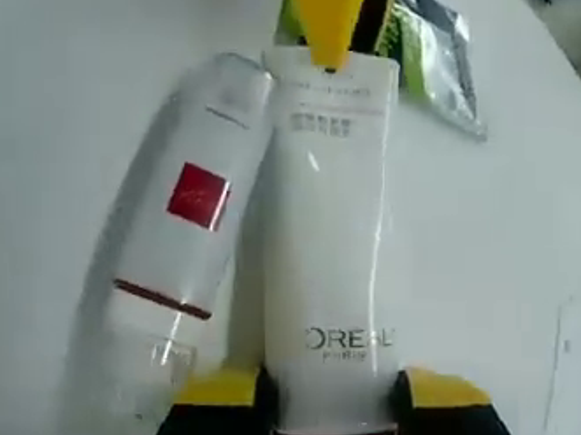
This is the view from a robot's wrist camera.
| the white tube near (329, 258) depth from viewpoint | 4.7in. |
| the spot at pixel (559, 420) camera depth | 9.4in. |
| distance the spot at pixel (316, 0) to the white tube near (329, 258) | 3.6in. |
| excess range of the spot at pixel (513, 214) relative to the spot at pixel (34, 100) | 5.2in. |
